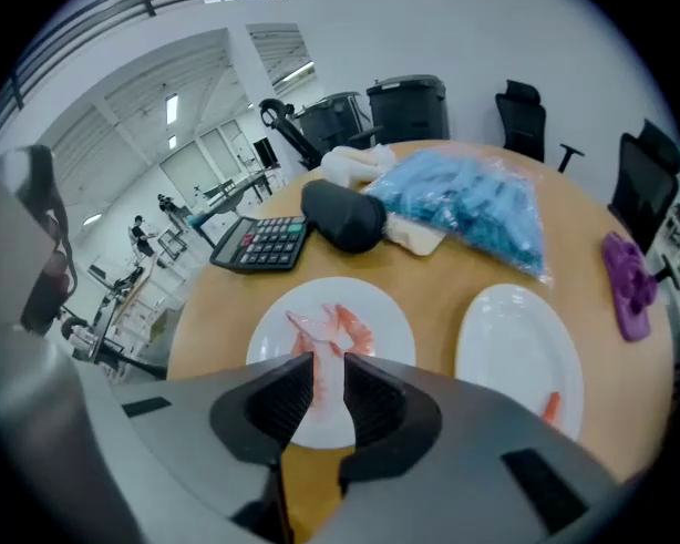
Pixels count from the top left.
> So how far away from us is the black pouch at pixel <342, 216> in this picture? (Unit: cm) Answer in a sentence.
In this image, the depth of the black pouch at pixel <342, 216> is roughly 16.8 centimeters.
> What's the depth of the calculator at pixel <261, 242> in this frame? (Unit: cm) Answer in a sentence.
The z-distance from the camera to the calculator at pixel <261, 242> is 24.0 centimeters.
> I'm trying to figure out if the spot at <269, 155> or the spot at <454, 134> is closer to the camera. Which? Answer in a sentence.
From the camera's viewpoint, the closer of the spot at <269, 155> and the spot at <454, 134> is the spot at <454, 134>.
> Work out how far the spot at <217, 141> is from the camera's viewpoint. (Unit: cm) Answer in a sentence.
The camera is separated from the spot at <217, 141> by 327.1 centimeters.
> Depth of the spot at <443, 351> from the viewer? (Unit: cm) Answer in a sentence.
From where the picture was taken, the spot at <443, 351> is about 12.0 centimeters away.
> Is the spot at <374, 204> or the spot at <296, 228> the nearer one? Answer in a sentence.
Between the spot at <374, 204> and the spot at <296, 228>, the one more in the foreground is the spot at <374, 204>.
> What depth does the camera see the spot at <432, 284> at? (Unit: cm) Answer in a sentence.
From the viewpoint of this photo, the spot at <432, 284> is 15.9 centimeters away.
